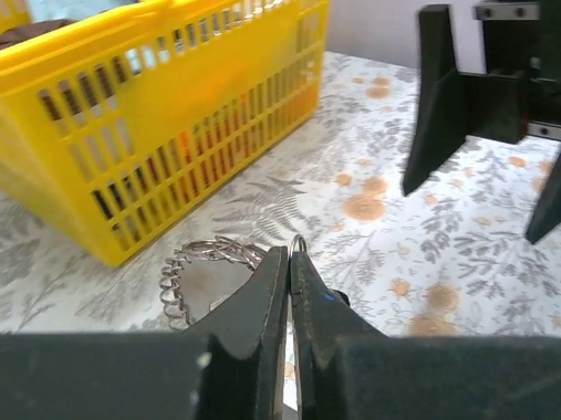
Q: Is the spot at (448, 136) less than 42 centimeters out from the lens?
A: yes
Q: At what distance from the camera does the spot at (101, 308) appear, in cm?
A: 41.9 centimeters
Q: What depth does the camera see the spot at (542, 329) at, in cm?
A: 36.0 centimeters
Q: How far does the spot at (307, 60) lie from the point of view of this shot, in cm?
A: 56.6 centimeters
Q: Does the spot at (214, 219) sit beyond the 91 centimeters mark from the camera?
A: no
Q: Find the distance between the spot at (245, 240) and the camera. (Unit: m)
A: 0.472 meters
